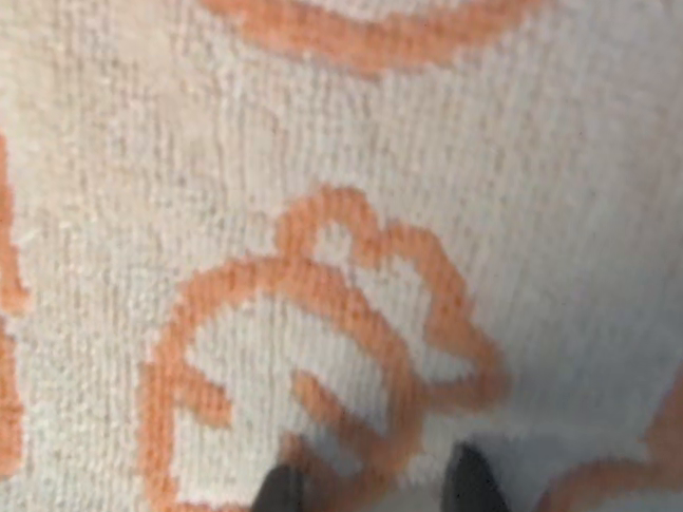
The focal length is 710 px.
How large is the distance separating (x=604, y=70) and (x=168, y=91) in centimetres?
4.6

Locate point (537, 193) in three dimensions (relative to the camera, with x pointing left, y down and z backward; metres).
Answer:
(-0.020, -0.007, -0.074)

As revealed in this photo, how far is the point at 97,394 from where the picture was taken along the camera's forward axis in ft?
0.330

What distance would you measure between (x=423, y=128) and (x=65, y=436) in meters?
0.067

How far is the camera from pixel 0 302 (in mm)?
97

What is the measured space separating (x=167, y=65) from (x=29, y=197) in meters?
0.027

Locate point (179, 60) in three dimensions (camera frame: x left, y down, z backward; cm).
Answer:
(1.7, -2.0, -7.4)

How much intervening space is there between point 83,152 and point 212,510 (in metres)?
0.050

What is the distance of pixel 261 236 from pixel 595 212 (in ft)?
0.121

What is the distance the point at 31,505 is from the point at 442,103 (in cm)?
8.4

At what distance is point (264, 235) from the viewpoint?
0.083m

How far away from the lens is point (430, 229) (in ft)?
0.257

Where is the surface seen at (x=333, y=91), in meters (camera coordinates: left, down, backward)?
(0.001, -0.016, -0.072)

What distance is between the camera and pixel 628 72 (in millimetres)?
66

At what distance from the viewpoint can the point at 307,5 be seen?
6.8 cm

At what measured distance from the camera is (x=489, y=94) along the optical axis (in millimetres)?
70

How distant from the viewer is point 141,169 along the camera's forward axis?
0.270 feet

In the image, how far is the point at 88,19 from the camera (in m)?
0.074
